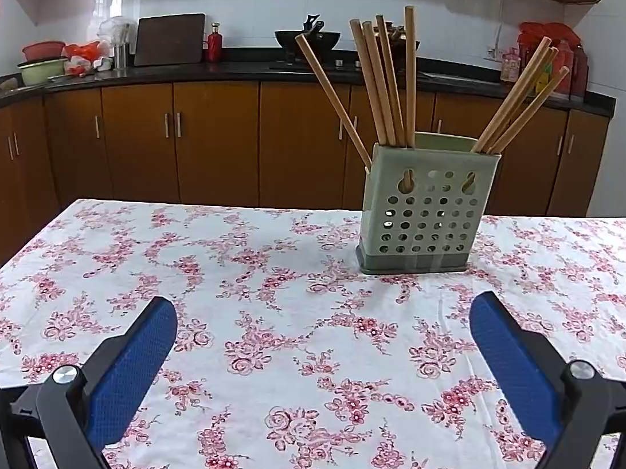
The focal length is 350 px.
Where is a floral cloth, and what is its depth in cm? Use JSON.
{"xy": [326, 409], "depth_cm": 21.5}
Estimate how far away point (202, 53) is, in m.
1.805
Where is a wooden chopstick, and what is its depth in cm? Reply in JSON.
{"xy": [364, 153], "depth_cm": 34.2}
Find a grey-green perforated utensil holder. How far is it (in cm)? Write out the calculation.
Location: (425, 228)
Edge pixels: (418, 272), (437, 134)
Size in the image = √((437 − 418)² + (272 − 134)²) = 139 px
True size ≈ 15.5 cm
Depth = focal length × true size ÷ size in the image = 350 × 15.5 ÷ 139 = 39.0 cm
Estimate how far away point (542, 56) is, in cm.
24.8
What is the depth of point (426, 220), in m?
0.355
